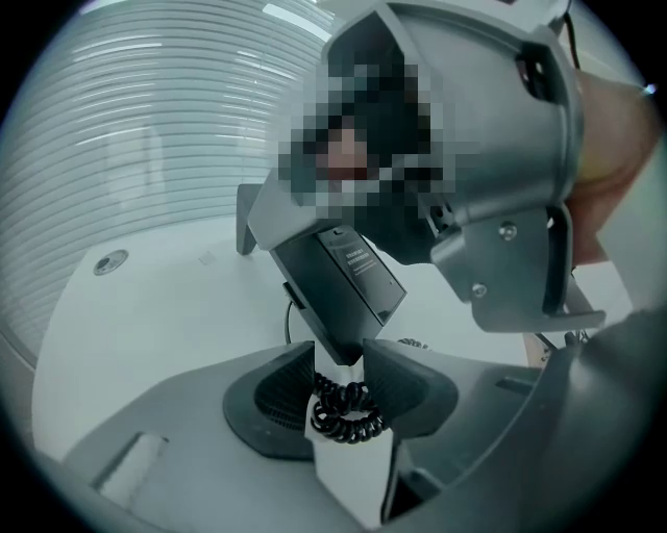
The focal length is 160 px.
Input: Tell me the distance between the camera and the spot at (221, 196). Report lengths in cm. No need to be exact. Number only.
Output: 29
Input: is the camera less than 10 centimeters away from the spot at (198, 210)
Output: no
Input: Let me know the depth of the spot at (231, 152). Report lengths in cm. No need to be exact. Number only.
Output: 26
Input: Estimate the camera's range to the spot at (207, 192). Report lengths in cm. No need to be exact. Number only.
Output: 27
Input: From the viewpoint of this shot, is the spot at (211, 148) under 10 centimeters away?
Output: no
Input: The spot at (262, 136): less than 20 centimeters from camera?
Output: no
